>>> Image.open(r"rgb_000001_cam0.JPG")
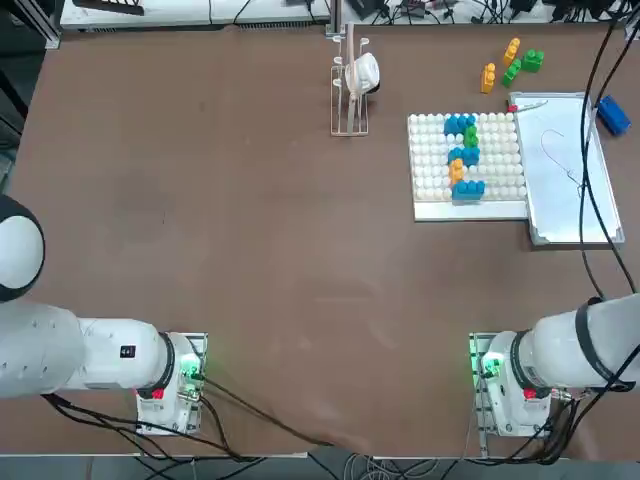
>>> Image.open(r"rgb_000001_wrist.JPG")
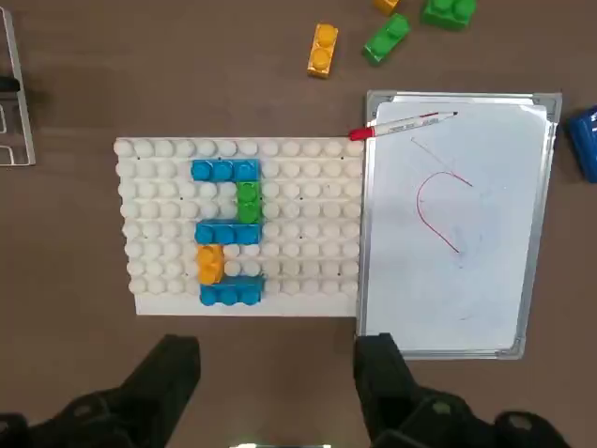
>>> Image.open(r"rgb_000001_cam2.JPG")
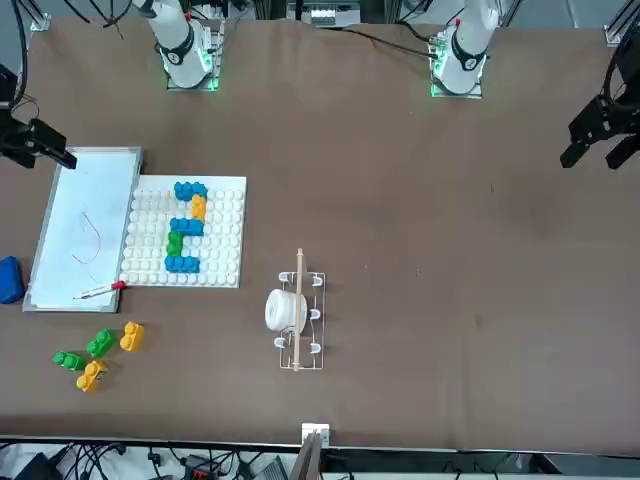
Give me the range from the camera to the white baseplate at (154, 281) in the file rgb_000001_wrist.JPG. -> 0.591 metres
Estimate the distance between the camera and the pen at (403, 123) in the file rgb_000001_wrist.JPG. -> 0.542 metres
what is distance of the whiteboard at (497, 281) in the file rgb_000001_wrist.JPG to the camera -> 0.595 metres
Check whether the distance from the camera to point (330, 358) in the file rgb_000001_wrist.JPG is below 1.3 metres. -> yes
